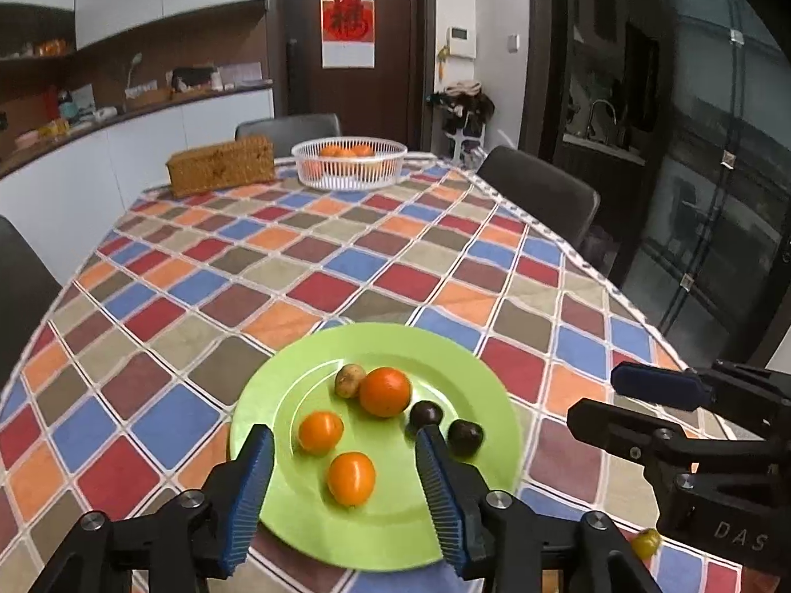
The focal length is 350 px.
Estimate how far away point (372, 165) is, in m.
0.645
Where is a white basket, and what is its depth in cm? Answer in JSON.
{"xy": [324, 173], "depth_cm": 65.5}
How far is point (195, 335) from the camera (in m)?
0.359
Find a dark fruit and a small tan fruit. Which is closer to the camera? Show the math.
Dark fruit: pixel (464, 436), depth ≈ 23.4 cm
Small tan fruit: pixel (350, 377), depth ≈ 27.5 cm
Depths: 23.4 < 27.5
Closer to the camera: dark fruit
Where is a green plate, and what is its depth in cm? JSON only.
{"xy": [388, 534], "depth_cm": 19.7}
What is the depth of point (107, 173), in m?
1.310
